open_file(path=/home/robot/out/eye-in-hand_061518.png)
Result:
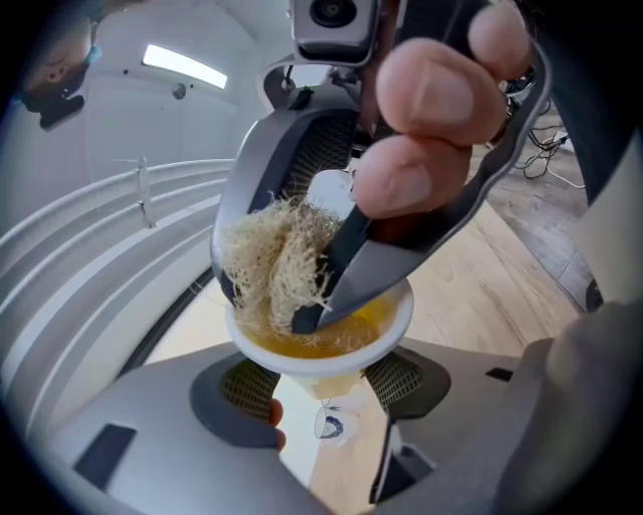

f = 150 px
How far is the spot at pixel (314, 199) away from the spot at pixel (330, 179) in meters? ~0.46 m
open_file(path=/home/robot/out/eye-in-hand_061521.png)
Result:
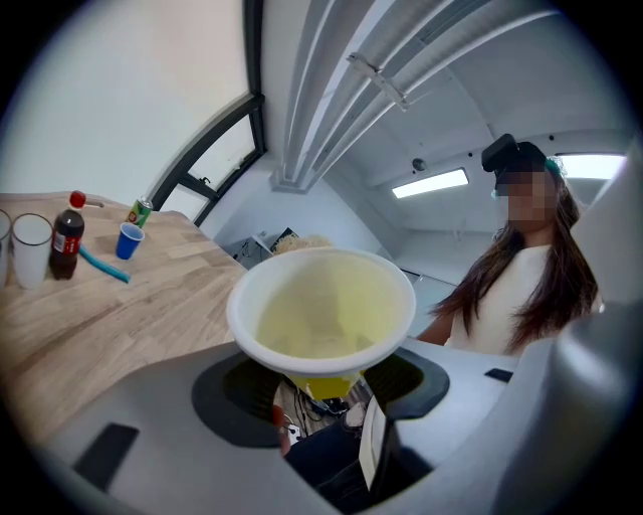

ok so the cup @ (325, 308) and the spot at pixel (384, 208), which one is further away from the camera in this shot The more distant is the spot at pixel (384, 208).
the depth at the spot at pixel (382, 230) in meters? 3.53 m from the camera.
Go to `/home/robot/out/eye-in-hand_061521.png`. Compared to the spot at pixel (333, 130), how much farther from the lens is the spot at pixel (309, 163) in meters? 0.74 m behind.
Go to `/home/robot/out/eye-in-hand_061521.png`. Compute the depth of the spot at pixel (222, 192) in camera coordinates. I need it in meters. The camera is 1.60 m from the spot at pixel (222, 192).
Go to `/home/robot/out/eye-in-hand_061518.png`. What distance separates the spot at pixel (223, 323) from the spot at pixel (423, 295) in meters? Around 1.15 m.
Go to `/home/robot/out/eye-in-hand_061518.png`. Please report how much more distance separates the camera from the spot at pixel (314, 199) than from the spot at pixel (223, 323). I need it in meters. It's 1.85 m deeper.
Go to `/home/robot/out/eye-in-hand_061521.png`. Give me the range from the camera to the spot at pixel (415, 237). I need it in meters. It's about 3.46 m away.
